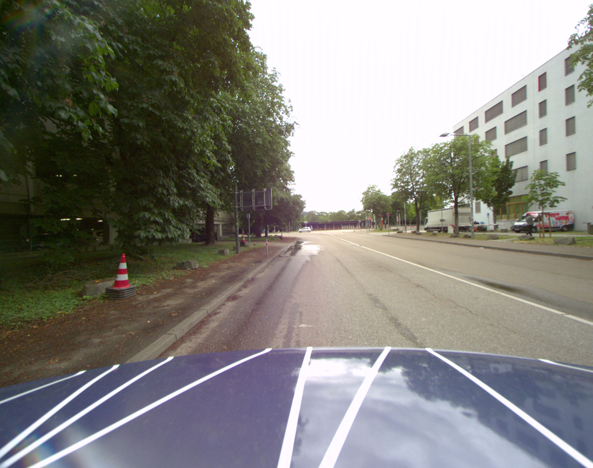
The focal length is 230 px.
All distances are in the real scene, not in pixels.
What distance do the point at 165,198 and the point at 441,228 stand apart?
36.4m

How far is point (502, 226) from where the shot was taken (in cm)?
3340

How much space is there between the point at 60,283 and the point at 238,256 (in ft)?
26.7

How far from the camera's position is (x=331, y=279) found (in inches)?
300

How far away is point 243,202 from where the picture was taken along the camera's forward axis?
1474 cm

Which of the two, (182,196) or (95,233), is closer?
(182,196)

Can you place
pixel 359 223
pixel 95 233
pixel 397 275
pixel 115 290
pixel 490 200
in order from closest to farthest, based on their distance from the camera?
pixel 115 290 < pixel 397 275 < pixel 95 233 < pixel 490 200 < pixel 359 223

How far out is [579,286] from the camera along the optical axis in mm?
5417

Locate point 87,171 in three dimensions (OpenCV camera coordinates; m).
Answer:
(-5.59, -1.68, 6.56)

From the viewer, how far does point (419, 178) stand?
2790 centimetres

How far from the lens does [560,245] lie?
11.2 metres

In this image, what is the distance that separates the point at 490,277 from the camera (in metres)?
6.64

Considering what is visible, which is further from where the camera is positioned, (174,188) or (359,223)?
(359,223)

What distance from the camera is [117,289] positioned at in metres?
5.19

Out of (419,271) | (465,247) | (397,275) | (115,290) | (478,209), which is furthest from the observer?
(478,209)

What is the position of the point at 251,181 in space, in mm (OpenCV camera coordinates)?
(-4092, -4809, 21612)

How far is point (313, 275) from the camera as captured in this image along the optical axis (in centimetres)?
850

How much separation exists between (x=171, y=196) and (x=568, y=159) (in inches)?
1547

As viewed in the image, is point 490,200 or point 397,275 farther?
point 490,200

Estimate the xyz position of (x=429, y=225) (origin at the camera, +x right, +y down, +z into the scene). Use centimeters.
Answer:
(2124, -139, 3548)

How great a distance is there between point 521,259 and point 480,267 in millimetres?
2935

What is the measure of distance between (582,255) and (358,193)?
139 feet

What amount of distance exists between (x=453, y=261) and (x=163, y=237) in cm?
1105
